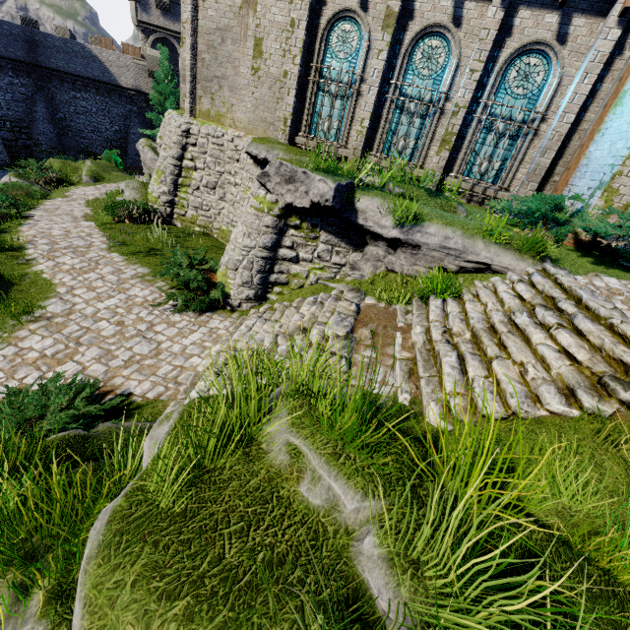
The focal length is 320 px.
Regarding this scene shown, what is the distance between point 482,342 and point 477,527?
3883mm

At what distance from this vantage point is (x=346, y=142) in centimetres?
1212

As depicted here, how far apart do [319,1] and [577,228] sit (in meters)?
11.0

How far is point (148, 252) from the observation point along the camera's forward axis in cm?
1138

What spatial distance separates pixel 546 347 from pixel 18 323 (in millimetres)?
10841

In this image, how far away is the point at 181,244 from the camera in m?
12.7

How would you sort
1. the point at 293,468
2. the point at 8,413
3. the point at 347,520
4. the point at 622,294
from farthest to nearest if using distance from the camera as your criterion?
1. the point at 622,294
2. the point at 8,413
3. the point at 293,468
4. the point at 347,520

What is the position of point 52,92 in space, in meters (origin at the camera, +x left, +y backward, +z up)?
(25.31, -30.39, 21.51)

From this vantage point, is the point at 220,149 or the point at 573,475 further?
the point at 220,149

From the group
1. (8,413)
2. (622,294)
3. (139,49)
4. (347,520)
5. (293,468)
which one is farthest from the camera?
(139,49)

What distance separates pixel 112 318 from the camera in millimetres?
8148

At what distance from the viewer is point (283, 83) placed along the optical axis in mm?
12078

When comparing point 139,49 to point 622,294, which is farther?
point 139,49

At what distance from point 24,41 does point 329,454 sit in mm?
43916

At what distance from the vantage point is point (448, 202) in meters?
9.28

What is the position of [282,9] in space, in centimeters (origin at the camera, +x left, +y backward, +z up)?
(117, -1113, 1080)

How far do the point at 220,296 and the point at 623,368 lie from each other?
8502 mm

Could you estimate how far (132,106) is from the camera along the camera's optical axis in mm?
31891

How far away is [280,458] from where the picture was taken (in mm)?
2369

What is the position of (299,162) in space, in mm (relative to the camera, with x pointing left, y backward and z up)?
(406, -8391, 4051)

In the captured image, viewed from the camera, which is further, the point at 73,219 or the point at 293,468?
the point at 73,219

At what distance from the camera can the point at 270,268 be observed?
9258 millimetres

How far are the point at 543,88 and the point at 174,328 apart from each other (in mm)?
13023
